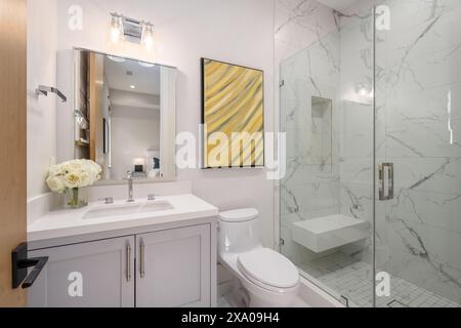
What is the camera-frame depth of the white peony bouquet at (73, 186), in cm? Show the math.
Edges: (45, 177), (101, 177)
Physical span across the view ≈ 30.6 cm
Span in the image = 101 - 45 = 56 px
Focal length ≈ 220 px
Distance from the camera = focal length × physical span / span in the image = 220 × 30.6 / 56 = 120.2 cm
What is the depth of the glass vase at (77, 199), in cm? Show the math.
Edges: (64, 197), (88, 197)
Physical span across the view ≈ 14.3 cm
Span in the image = 88 - 64 = 24 px
Distance from the camera = focal length × physical span / span in the image = 220 × 14.3 / 24 = 131.1 cm
